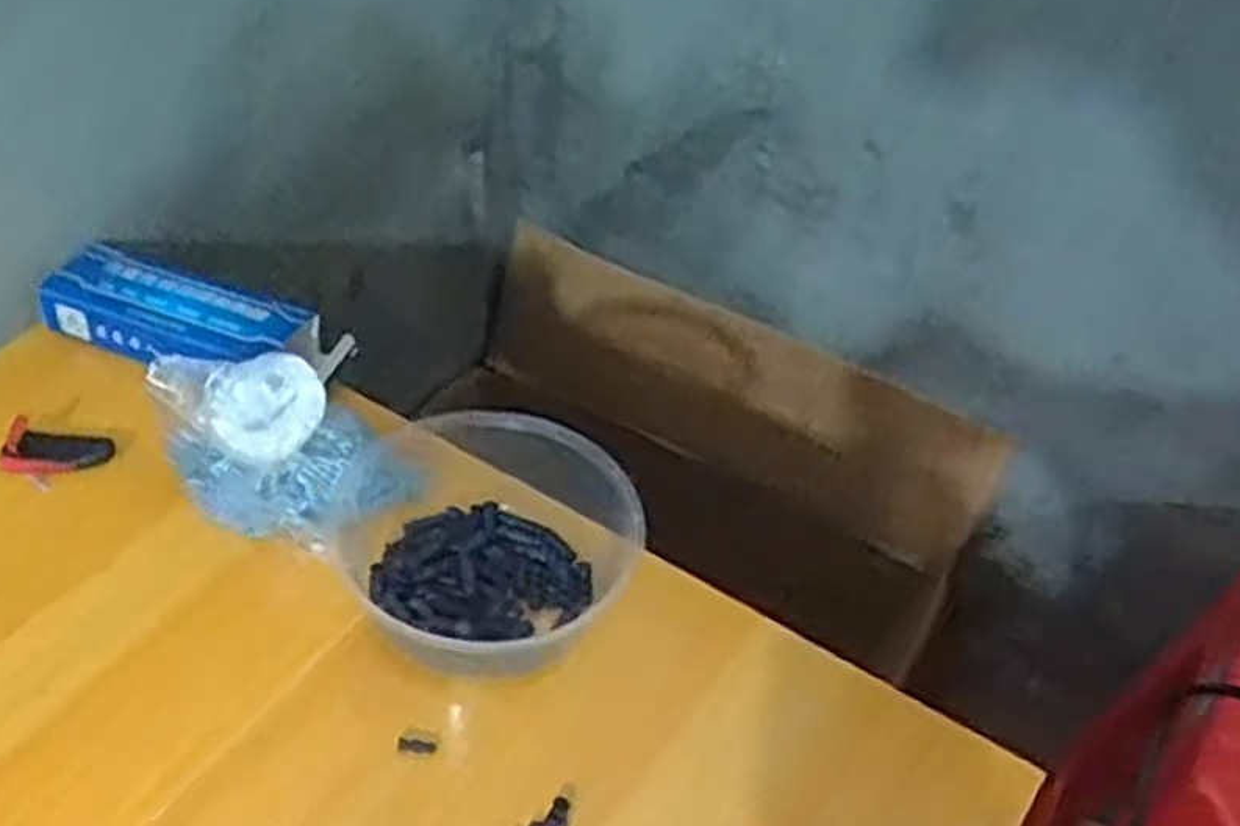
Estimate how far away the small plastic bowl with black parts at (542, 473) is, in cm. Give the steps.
Opposite edges: (331, 543), (646, 541)
Real span ≈ 14.9 cm
Apparent span = √((646 − 331)² + (543 − 541)²) = 315 px
Focal length ≈ 1220 px
Distance from the camera = focal length × real span / apparent span = 1220 × 14.9 / 315 = 57.7 cm
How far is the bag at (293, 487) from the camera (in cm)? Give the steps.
Opposite edges: (150, 391), (424, 475)
Real span ≈ 14.2 cm
Apparent span = √((424 − 150)² + (475 − 391)²) = 287 px
Distance from the camera = focal length × real span / apparent span = 1220 × 14.2 / 287 = 60.4 cm
